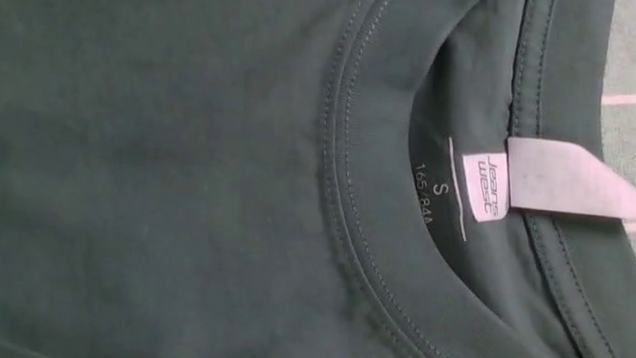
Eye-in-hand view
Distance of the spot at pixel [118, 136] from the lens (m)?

I'd estimate 0.245 meters.

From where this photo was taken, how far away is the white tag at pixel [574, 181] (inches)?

It's 10.5 inches away.

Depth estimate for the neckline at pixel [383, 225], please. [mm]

Approximately 258 millimeters.

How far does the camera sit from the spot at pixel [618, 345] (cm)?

27.0 centimeters, roughly.

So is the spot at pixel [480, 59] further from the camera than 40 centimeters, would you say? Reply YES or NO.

NO

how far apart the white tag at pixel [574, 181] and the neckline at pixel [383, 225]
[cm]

They're about 5.9 centimeters apart.

